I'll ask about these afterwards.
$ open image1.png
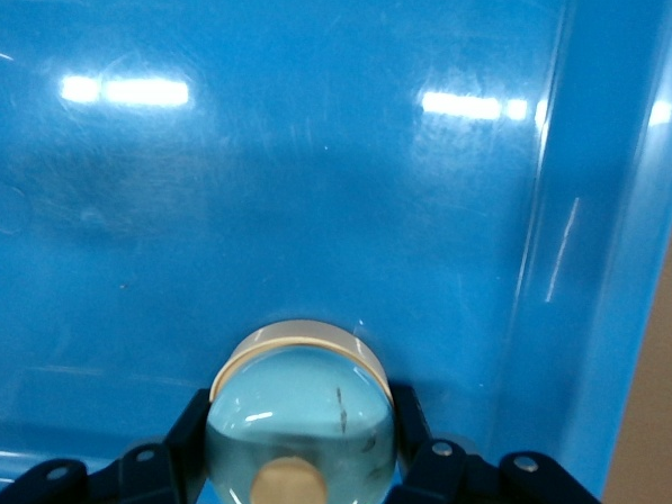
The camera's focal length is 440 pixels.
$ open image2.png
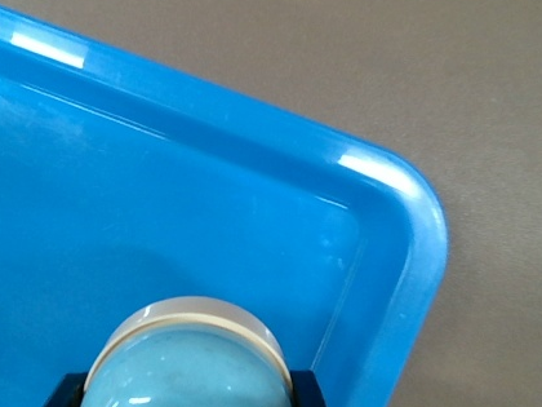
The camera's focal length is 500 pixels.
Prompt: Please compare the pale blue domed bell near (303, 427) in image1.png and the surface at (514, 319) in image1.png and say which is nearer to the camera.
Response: The pale blue domed bell near (303, 427) in image1.png.

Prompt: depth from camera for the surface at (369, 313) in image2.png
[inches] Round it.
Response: Around 8 inches.

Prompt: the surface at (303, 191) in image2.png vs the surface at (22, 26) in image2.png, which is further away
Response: The surface at (303, 191) in image2.png.

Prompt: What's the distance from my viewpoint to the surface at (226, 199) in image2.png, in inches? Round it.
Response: Around 8 inches.

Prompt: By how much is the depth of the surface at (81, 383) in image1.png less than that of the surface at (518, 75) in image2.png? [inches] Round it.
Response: 2 inches.

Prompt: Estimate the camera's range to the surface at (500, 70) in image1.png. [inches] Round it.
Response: Around 5 inches.

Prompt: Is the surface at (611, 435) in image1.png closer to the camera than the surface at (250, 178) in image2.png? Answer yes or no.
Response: Yes.

